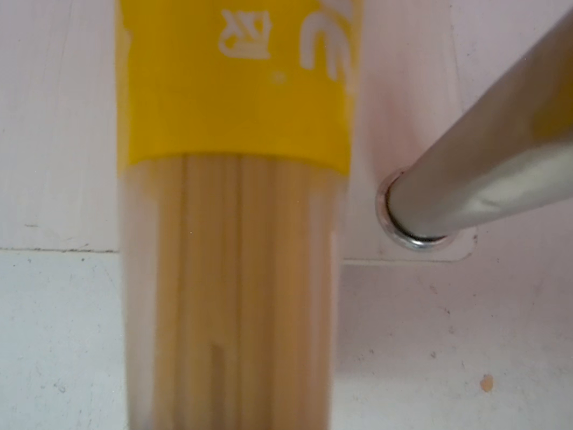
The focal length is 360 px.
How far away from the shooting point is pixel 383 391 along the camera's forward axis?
0.659 feet

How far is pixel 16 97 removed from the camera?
0.150m

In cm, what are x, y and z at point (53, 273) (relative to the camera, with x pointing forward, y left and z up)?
(19.5, 13.9, -3.3)

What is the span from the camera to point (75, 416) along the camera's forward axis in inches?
7.18

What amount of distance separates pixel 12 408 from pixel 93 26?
0.197 m

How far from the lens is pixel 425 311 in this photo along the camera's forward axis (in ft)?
0.691

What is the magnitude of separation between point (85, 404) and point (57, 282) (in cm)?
6.5

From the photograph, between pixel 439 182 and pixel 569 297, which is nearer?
pixel 439 182

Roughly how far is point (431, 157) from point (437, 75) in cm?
6.2

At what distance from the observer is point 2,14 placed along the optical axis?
0.159 m

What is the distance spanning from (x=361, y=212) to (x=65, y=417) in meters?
0.183

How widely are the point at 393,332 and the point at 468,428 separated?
2.03 inches

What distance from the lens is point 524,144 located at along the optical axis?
84 mm

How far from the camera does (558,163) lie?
0.266 ft

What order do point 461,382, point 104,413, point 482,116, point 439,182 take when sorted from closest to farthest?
point 482,116, point 439,182, point 104,413, point 461,382

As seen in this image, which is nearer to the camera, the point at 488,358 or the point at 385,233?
the point at 385,233

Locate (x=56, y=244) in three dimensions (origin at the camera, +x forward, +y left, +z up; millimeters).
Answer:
(139, 98, -12)

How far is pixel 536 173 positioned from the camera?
86 millimetres

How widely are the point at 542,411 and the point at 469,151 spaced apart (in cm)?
16.7

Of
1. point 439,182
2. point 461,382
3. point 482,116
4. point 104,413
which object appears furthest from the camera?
point 461,382

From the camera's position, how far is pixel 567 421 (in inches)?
8.11

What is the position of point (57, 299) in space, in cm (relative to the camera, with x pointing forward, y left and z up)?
(19.2, 13.4, -4.6)

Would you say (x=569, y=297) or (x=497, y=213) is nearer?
(x=497, y=213)
